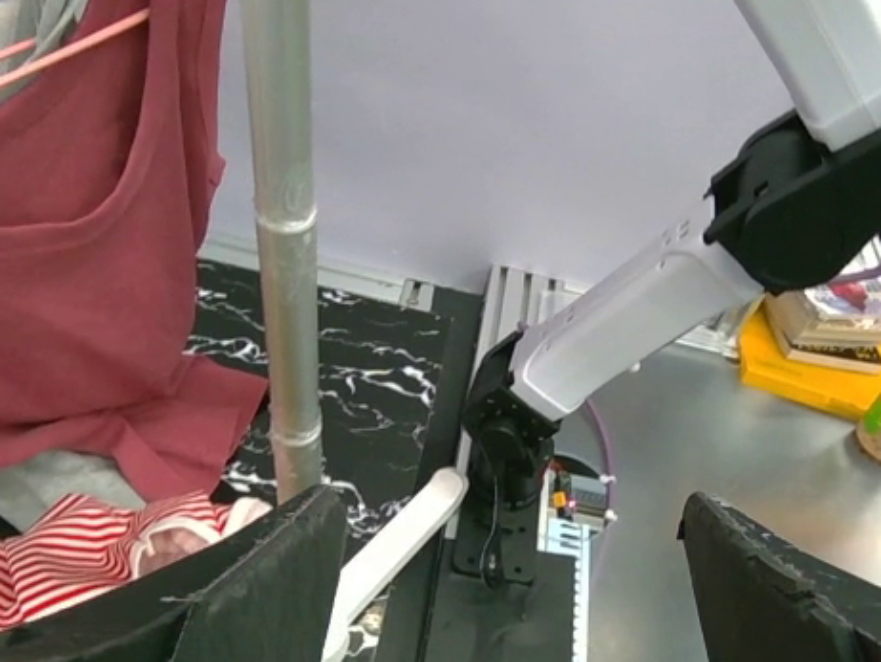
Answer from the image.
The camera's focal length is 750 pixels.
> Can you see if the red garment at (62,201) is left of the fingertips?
Yep.
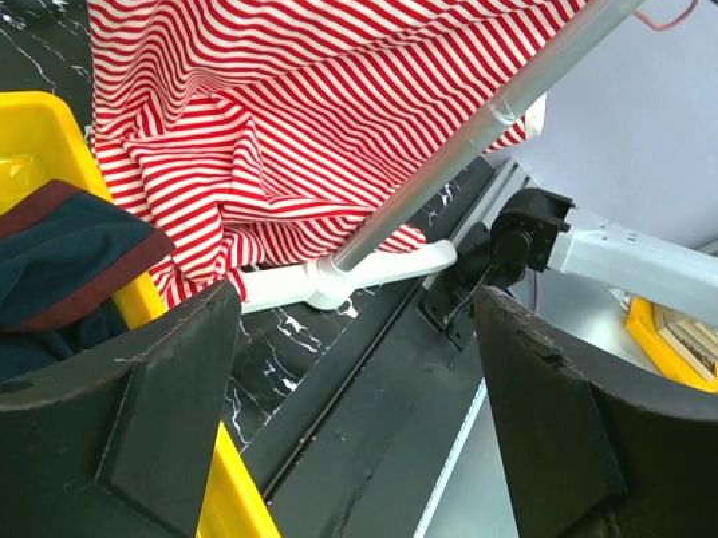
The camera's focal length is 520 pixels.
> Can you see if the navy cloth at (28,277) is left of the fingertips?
Yep.
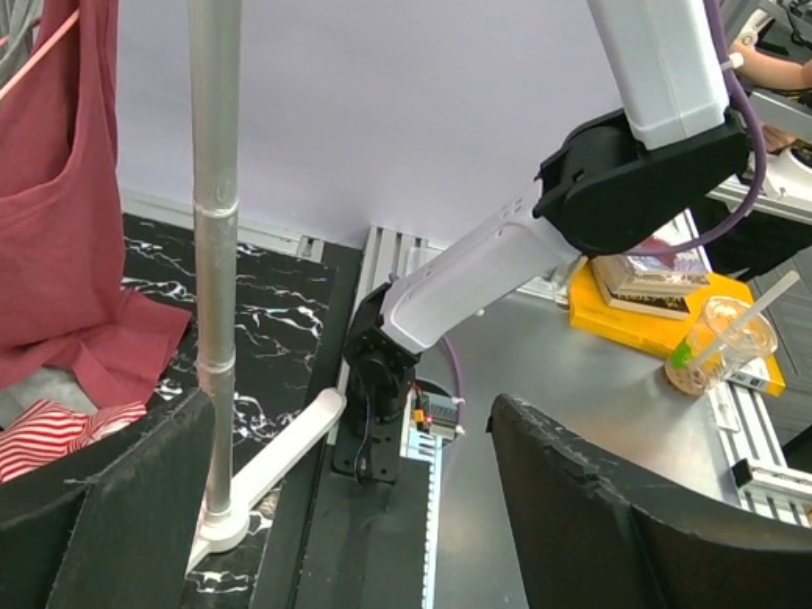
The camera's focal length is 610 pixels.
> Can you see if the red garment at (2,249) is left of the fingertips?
Yep.
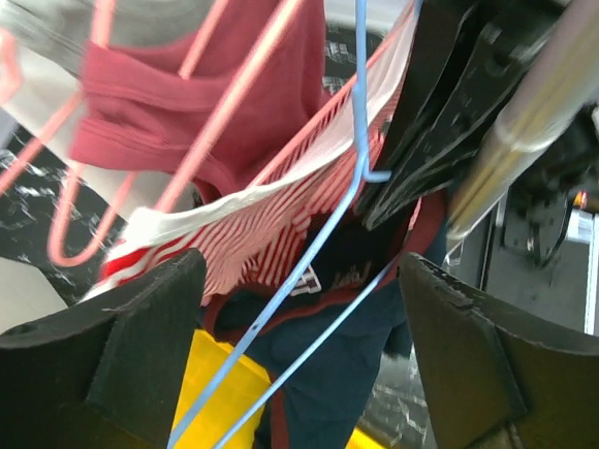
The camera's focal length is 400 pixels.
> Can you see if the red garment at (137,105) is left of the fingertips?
Yep.
